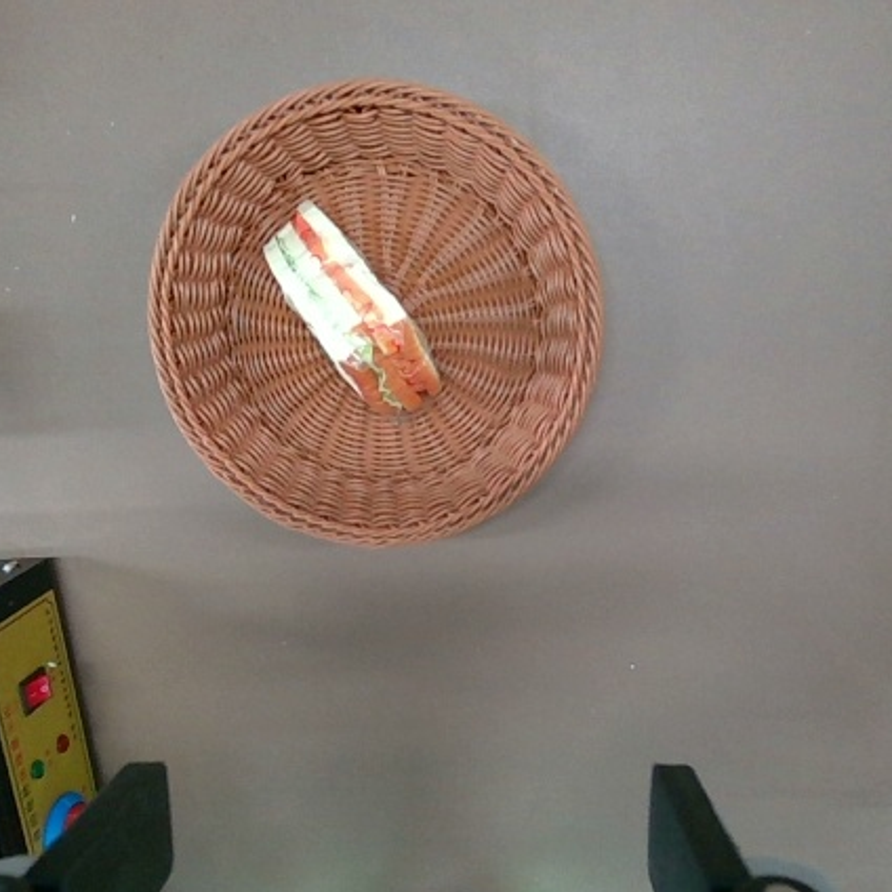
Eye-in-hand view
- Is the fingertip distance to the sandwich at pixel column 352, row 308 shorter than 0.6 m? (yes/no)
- yes
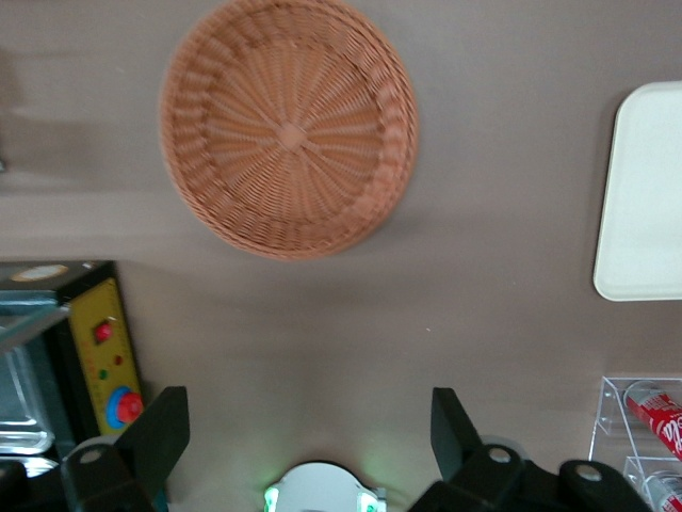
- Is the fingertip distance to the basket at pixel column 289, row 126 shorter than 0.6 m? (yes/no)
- yes
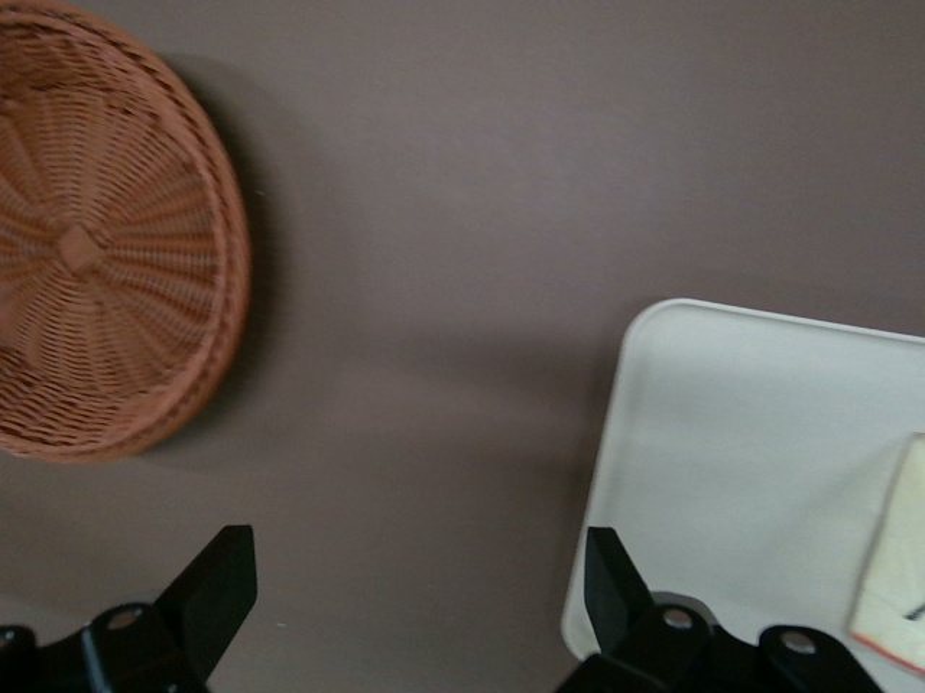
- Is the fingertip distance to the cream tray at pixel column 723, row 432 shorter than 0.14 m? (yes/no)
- no
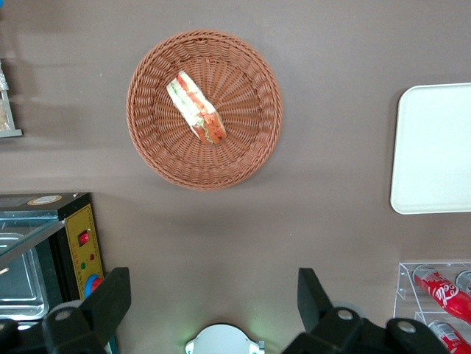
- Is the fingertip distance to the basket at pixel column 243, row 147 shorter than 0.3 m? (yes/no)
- no
